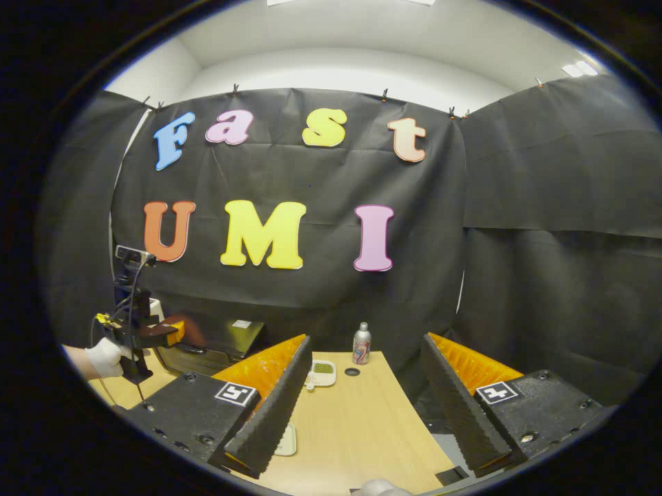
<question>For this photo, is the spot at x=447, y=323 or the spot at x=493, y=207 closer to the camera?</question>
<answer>The spot at x=493, y=207, I think.</answer>
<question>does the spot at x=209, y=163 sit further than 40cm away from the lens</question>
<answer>yes</answer>
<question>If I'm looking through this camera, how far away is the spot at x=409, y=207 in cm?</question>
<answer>84.3cm, roughly.</answer>
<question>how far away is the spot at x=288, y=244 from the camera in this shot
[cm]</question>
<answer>I'd say 86.6cm.</answer>
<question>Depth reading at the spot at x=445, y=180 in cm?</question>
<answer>Approximately 85.0cm.</answer>
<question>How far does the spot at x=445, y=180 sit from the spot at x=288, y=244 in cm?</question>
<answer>Just about 75.6cm.</answer>
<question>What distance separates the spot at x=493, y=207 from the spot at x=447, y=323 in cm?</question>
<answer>It's about 62.7cm.</answer>
